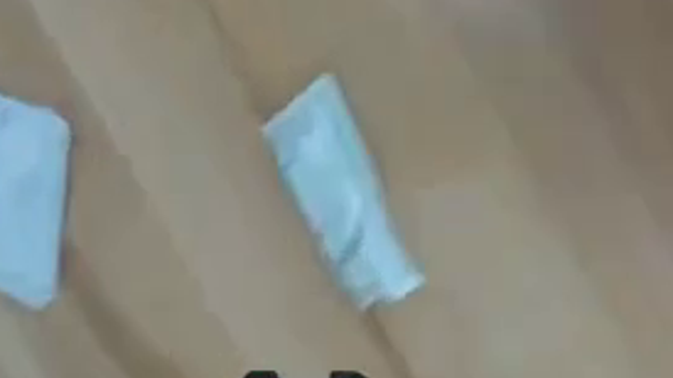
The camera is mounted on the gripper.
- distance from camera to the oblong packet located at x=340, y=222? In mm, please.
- 192 millimeters
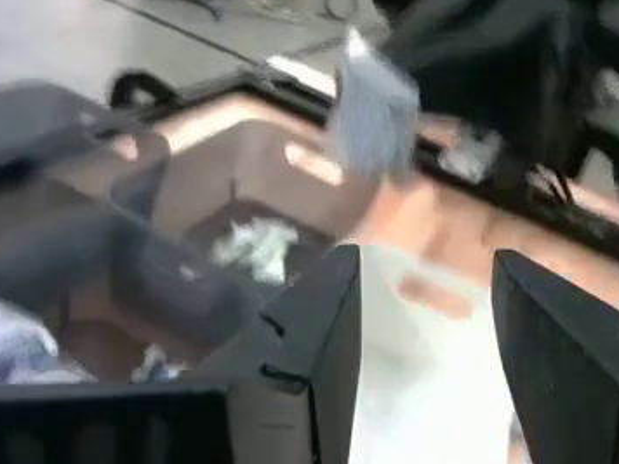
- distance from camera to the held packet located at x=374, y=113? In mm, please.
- 180 millimeters
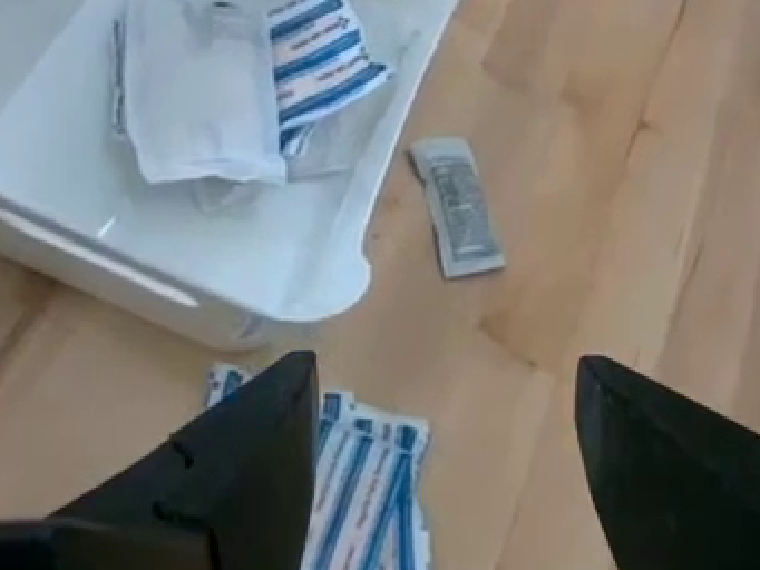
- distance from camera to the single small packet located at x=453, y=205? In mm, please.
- 312 millimeters
